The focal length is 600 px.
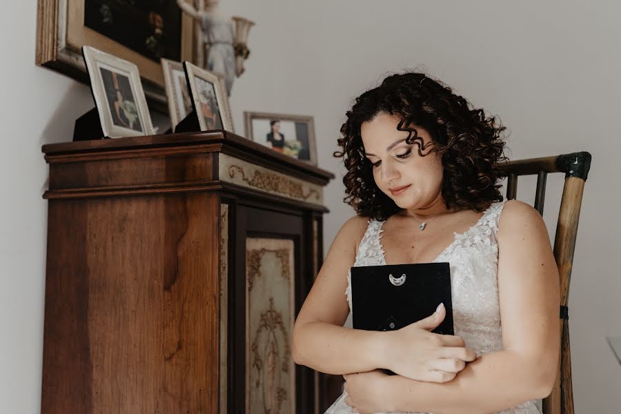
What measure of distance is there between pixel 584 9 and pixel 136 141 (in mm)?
1951

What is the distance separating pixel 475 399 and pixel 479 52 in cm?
199

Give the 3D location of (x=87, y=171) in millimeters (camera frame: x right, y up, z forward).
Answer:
(-563, 90, 1523)

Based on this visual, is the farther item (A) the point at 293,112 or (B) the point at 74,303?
(A) the point at 293,112

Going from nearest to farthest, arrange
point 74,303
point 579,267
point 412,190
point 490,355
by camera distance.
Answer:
point 490,355, point 412,190, point 74,303, point 579,267

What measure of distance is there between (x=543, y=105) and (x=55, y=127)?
6.27ft

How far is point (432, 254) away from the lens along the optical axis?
1.24 metres

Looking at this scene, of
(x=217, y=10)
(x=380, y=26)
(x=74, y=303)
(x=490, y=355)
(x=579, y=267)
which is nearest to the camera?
(x=490, y=355)

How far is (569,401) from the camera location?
128cm

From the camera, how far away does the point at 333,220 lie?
9.68ft

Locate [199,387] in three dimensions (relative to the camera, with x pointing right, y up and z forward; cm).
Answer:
(-26, -42, 139)

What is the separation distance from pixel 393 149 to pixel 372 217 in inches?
10.1

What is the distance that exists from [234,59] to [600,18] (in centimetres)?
150

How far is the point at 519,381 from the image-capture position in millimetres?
1021

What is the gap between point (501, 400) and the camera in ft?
3.36

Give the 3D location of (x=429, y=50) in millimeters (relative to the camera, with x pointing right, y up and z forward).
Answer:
(550, 722, 2781)

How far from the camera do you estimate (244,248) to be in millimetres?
1570

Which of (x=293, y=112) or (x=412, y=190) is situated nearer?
(x=412, y=190)

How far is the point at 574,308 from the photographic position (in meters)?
2.44

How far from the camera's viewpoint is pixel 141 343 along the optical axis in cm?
144

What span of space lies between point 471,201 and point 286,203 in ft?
2.29

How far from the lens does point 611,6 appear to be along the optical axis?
242cm
